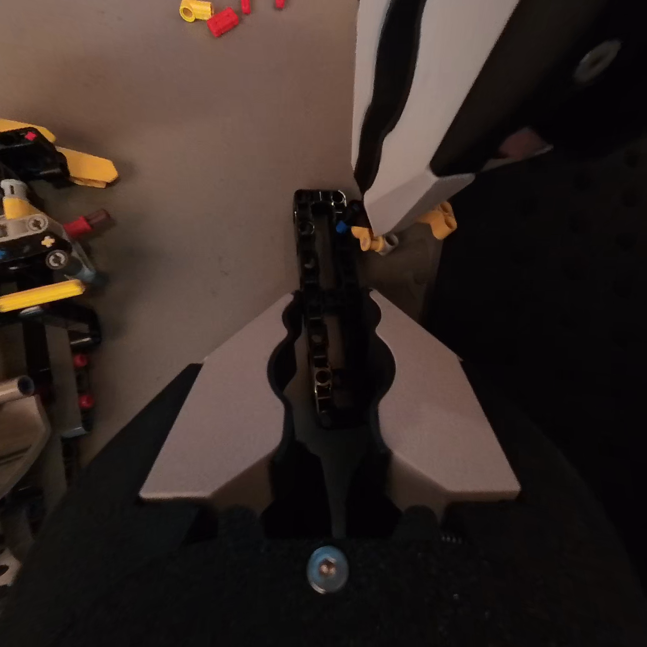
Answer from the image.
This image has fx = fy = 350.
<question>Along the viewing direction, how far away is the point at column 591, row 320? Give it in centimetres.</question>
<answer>Close to 14 centimeters.</answer>
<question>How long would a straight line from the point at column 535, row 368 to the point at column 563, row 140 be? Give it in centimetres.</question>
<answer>About 9 centimeters, straight-line.</answer>
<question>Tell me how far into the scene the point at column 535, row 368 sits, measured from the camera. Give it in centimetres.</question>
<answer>I'd estimate 13 centimeters.</answer>
